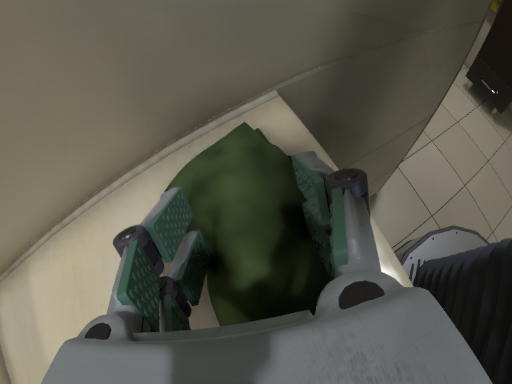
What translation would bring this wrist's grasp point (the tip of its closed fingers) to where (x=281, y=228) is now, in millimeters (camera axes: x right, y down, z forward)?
(20, 5, 13)

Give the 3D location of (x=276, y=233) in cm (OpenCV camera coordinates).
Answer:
(1.2, 2.4, 13.7)

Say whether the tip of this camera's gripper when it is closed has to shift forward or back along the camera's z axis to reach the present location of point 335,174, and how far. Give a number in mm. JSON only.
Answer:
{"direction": "back", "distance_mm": 42}

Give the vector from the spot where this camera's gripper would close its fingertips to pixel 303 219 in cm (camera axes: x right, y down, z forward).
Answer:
(3.5, 0.1, 2.3)

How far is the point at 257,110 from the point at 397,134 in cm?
42.0

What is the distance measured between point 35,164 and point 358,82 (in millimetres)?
328

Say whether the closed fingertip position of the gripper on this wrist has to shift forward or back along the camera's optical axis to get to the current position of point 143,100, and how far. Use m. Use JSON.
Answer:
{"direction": "forward", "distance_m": 0.018}

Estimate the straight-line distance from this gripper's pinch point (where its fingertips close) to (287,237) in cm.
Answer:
2.8

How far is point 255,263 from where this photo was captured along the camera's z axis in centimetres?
12.1

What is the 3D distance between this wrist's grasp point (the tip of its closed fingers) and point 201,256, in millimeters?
36

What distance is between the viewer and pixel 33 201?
0.15 meters

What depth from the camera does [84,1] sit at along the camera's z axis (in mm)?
72

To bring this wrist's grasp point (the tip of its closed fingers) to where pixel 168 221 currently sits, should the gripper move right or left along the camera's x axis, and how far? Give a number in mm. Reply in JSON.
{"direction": "left", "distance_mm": 37}

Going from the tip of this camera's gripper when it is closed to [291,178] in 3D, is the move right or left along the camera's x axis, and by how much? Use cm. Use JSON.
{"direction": "right", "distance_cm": 2.6}

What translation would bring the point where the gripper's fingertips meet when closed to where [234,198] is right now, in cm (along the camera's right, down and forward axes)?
(-0.8, -1.2, 0.8)

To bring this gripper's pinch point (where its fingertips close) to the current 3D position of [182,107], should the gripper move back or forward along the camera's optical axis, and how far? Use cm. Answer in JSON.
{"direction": "forward", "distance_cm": 4.2}

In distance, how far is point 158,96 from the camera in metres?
0.15

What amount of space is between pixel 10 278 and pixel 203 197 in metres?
0.33

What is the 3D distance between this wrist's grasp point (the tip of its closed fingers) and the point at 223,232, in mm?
17

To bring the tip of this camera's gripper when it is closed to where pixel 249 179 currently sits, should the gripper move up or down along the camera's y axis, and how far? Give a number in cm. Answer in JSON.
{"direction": "up", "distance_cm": 2.4}
